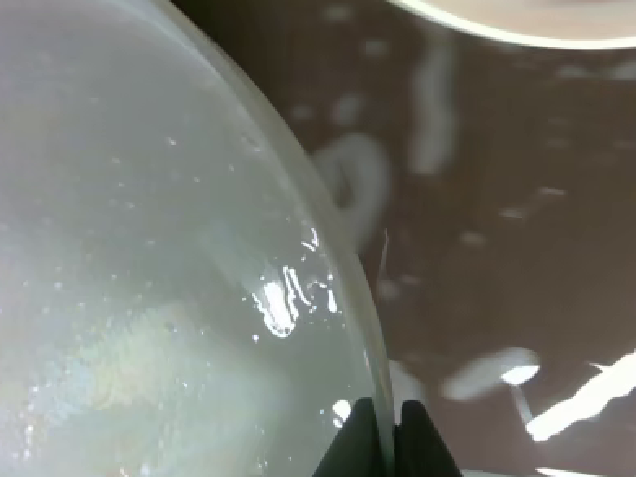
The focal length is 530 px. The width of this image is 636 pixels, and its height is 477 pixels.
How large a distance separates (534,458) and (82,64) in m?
0.176

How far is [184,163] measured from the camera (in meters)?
0.122

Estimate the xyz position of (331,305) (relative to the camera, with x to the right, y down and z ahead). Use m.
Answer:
(0.003, 0.015, 0.120)

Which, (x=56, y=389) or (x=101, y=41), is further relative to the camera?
(x=56, y=389)

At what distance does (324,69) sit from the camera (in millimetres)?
140

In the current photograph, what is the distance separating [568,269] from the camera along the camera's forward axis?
149 mm

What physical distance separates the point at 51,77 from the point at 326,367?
0.089m

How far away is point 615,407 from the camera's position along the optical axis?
16.2 cm

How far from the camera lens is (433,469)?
6.6 centimetres

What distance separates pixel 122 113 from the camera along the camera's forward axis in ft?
0.402

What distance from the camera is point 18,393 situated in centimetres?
15.5

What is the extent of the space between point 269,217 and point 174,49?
40mm

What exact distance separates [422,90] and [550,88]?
0.113 feet

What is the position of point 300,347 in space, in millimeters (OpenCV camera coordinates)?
(-4, 25, 123)

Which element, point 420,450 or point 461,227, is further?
point 461,227

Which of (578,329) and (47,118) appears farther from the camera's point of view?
(578,329)

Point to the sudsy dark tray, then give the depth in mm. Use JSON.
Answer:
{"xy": [586, 220], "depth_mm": 143}

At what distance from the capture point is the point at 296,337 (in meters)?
0.123
